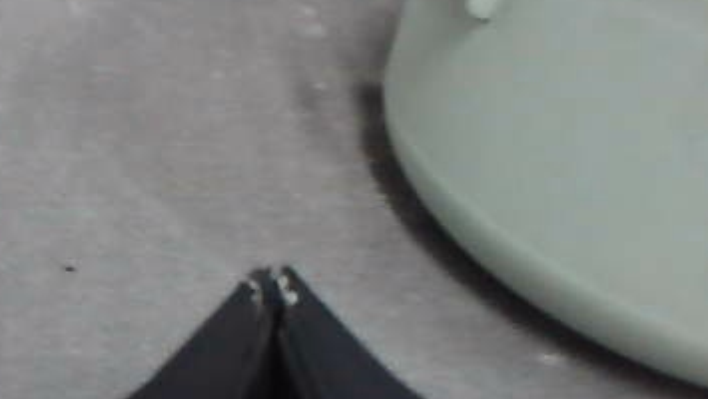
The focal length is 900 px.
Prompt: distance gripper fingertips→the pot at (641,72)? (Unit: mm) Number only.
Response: 159

